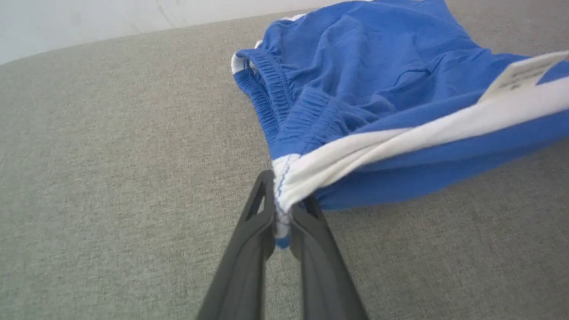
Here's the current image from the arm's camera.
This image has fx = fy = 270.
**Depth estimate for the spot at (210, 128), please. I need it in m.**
0.225 metres from the camera.

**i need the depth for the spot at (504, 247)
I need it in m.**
It's roughly 0.156 metres from the lens.

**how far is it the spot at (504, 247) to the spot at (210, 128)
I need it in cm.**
Around 21.8 centimetres.

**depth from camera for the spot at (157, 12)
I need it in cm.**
Roughly 47.4 centimetres from the viewpoint.

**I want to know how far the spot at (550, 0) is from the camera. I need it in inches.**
12.4 inches or so.

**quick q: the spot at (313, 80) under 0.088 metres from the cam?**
Nope.

